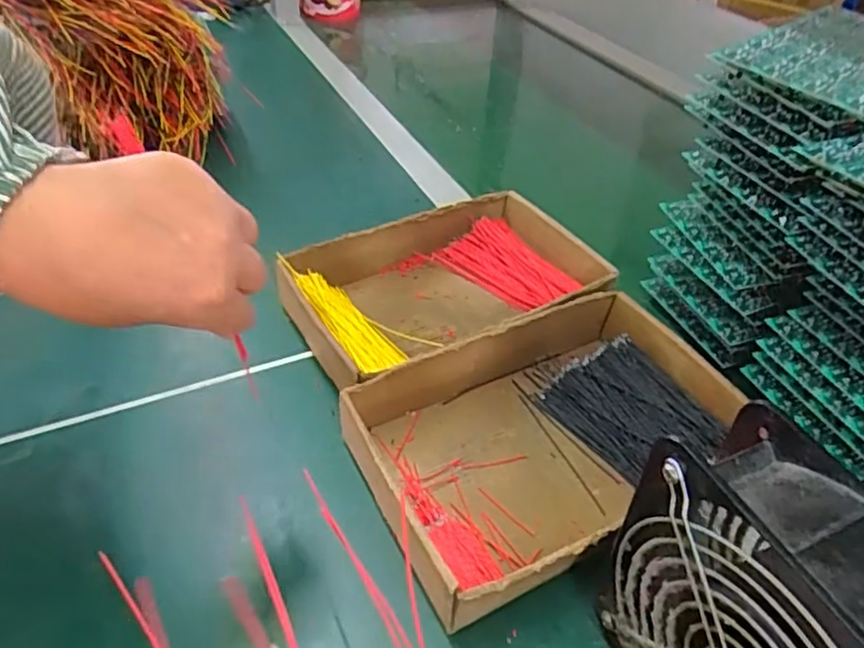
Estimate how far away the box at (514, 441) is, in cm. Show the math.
Edge pixels: (389, 531), (705, 359)
True size: about 22.6 cm
Apparent size = sqrt((705 - 389)^2 + (531 - 359)^2) = 360 px
Focal length: about 660 px
Depth = focal length * true size / apparent size = 660 * 22.6 / 360 = 41.4 cm
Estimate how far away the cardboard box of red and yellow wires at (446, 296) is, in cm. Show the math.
Edge pixels: (294, 327), (564, 227)
True size: about 22.7 cm
Apparent size = sqrt((564 - 294)^2 + (327 - 227)^2) = 288 px
Depth = focal length * true size / apparent size = 660 * 22.7 / 288 = 52.0 cm
